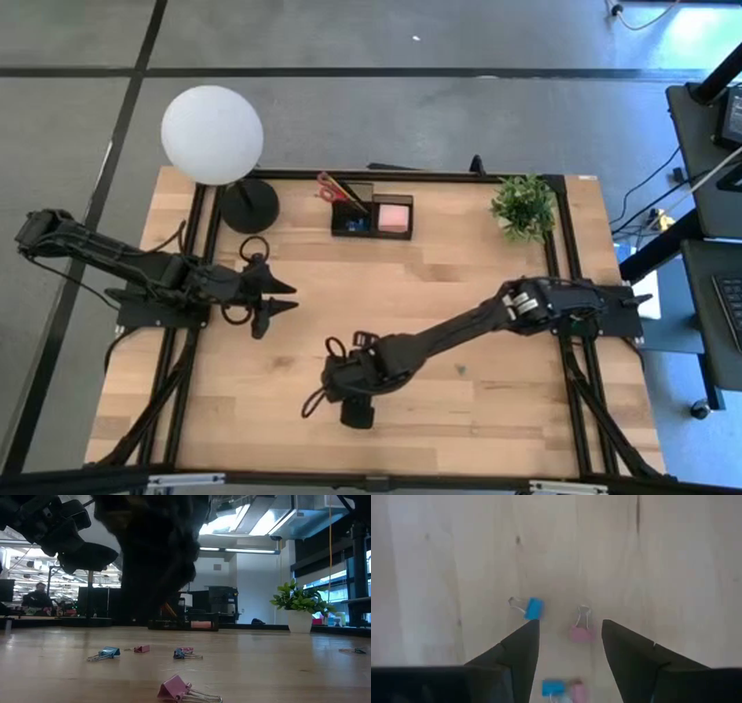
Q1. displacement to the blue clip located at <533, 608>, fingertip origin, gripper axes
[1] right 3 cm, then up 0 cm, then forward 3 cm [2] left 3 cm, then up 0 cm, then forward 3 cm
A1. [2]

Q2. Does the robot need to move its hand up or down, as its camera sees things, to point at the pink clip located at <581, 633>?
[1] up [2] down
A2. [2]

